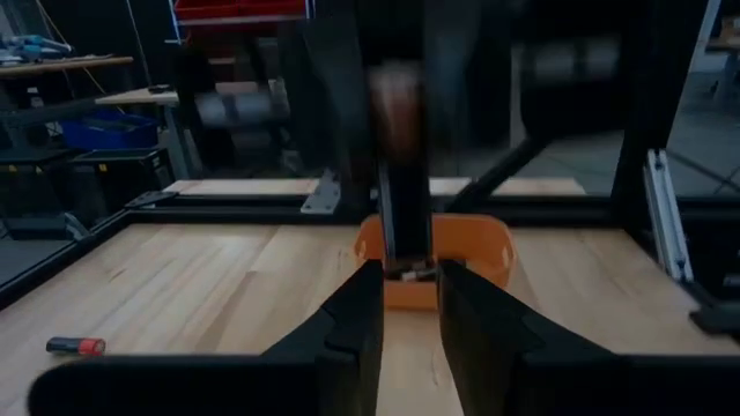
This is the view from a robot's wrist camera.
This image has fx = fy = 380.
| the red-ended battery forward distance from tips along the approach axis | 17.9 centimeters. |
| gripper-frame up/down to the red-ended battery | 17.6 centimeters down. |
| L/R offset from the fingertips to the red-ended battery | 29.6 centimeters to the left. |
